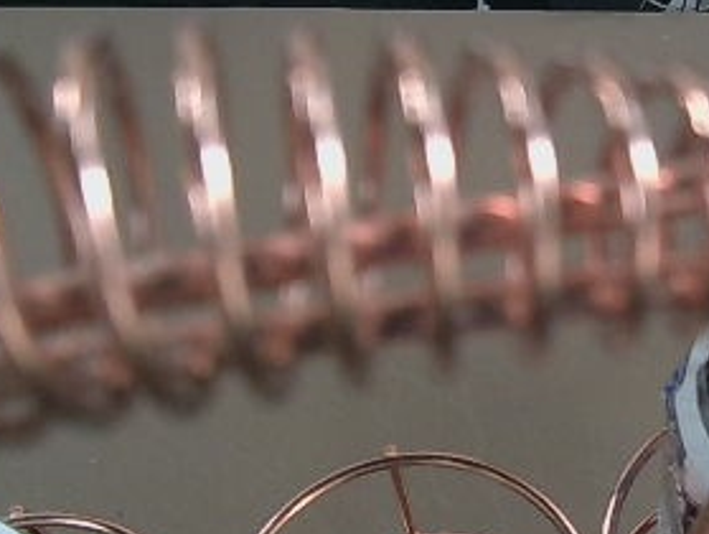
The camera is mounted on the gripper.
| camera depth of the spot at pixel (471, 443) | 404 millimetres. |
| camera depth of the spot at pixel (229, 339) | 94 millimetres. |
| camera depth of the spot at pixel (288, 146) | 488 millimetres. |
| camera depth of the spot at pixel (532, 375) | 415 millimetres. |
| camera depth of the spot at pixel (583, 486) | 390 millimetres. |
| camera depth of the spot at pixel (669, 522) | 236 millimetres. |
